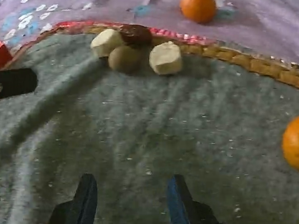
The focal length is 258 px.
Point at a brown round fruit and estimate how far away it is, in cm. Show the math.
Position in the image: (124, 59)
Edges: (110, 53), (137, 65)
Size in the image = sqrt((137 - 110)^2 + (65 - 53)^2) = 30 px
Actual size: about 2.3 cm
Distance from the camera = focal length * actual size / size in the image = 258 * 2.3 / 30 = 19.8 cm
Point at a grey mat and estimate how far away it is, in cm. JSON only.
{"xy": [167, 121], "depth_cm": 17.3}
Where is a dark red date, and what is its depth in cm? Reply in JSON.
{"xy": [136, 34], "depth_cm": 20.9}
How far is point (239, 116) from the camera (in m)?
0.16
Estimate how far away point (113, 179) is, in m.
0.16
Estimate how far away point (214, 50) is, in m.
0.20
